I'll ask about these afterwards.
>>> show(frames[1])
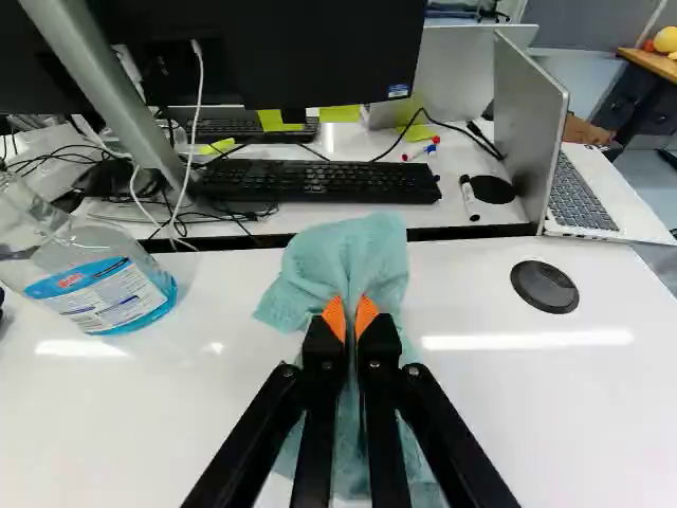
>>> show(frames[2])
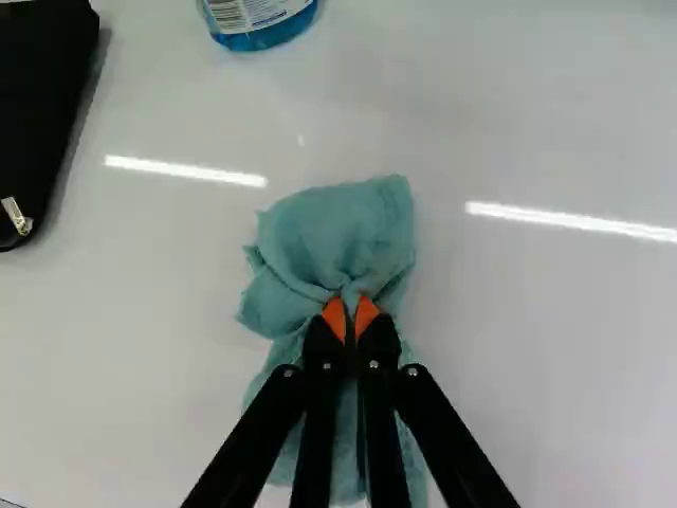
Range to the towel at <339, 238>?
0.179m.
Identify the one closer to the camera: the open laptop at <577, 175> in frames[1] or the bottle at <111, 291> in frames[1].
The bottle.
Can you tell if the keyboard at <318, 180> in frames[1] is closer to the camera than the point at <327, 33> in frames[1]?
Nope.
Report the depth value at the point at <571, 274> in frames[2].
0.211m.
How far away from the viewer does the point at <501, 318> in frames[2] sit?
0.207m.
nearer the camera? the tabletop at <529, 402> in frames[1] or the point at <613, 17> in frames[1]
The tabletop at <529, 402> in frames[1].
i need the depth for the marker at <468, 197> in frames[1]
0.458m.
